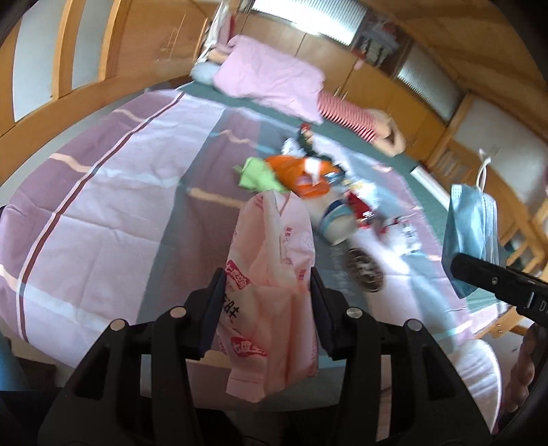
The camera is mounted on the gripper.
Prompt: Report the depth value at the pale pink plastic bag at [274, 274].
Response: About 9.9 cm.

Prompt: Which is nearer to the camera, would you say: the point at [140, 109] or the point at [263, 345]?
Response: The point at [263, 345] is the nearer one.

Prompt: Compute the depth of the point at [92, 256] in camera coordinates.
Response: Its depth is about 16.1 cm.

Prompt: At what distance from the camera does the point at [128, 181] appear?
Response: I'd estimate 24.8 cm.

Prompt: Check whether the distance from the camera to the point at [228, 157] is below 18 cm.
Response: no

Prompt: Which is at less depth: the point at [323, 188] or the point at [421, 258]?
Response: The point at [323, 188] is in front.

